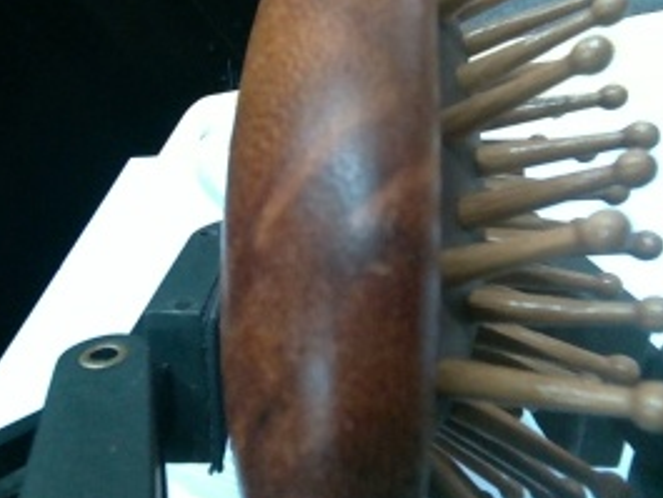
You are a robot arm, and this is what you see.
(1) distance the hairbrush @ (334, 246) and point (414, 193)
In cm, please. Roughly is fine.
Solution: 1 centimeter
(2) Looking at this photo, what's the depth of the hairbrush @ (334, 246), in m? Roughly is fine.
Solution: 0.05 meters
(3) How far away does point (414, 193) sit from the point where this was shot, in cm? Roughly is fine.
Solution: 5 centimeters
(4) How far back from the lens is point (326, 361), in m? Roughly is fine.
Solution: 0.05 meters
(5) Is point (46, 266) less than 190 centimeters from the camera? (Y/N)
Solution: Y
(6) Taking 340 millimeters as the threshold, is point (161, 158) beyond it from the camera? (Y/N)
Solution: Y
